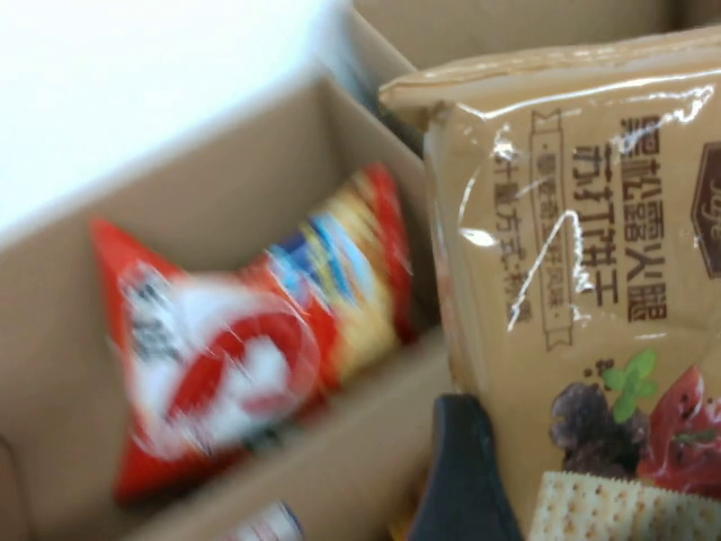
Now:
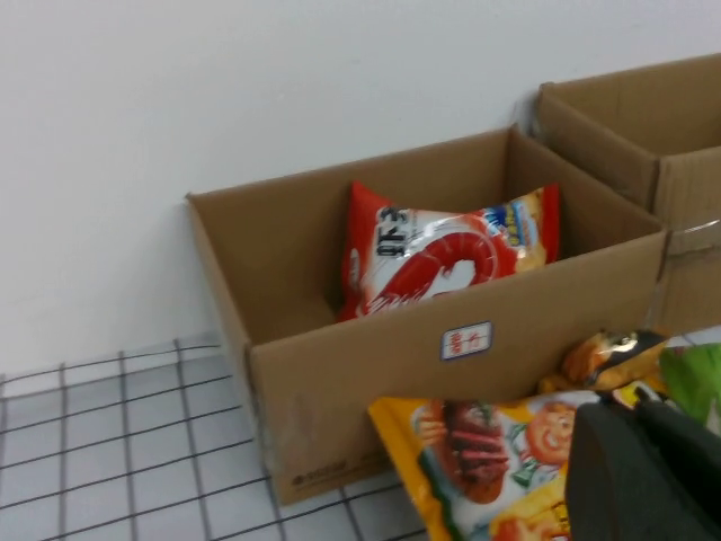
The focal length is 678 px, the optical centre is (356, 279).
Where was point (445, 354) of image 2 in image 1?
out of view
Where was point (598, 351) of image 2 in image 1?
hidden
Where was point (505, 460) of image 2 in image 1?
out of view
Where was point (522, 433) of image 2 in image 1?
out of view
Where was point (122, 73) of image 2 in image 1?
out of view
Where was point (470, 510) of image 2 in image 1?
out of view
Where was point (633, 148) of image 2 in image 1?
hidden
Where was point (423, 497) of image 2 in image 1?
out of view
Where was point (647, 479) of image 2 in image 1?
on the gripper
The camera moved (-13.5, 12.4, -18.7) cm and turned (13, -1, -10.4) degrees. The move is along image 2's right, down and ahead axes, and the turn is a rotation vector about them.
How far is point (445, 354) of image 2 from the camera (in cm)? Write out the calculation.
Same point in image 1: out of view, so can't triangulate
Depth by eye ≈ 43.7 cm
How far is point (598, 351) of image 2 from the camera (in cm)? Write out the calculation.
Same point in image 1: hidden, so can't triangulate
Depth by eye ≈ 45.5 cm
